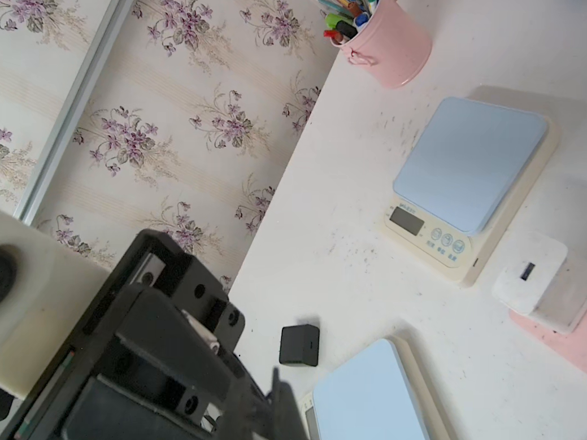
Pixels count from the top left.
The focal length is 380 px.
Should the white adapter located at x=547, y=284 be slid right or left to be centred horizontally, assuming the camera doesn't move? Left.
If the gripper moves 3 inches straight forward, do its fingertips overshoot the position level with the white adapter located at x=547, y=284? Nope.
